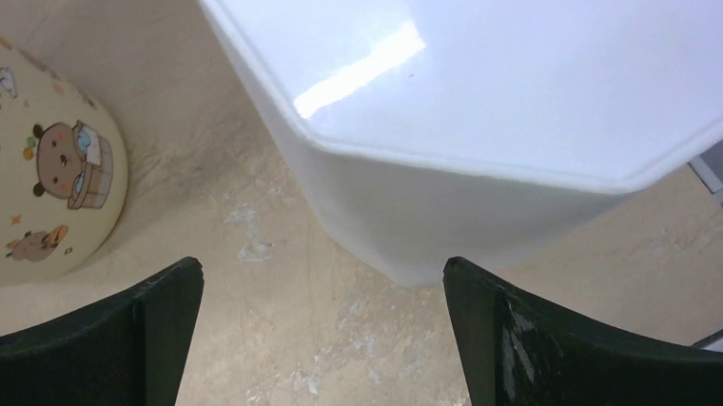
Estimate the distance from the fingertips to the large container at pixel [21, 155]. Use millimeters.
Answer:
251 millimeters
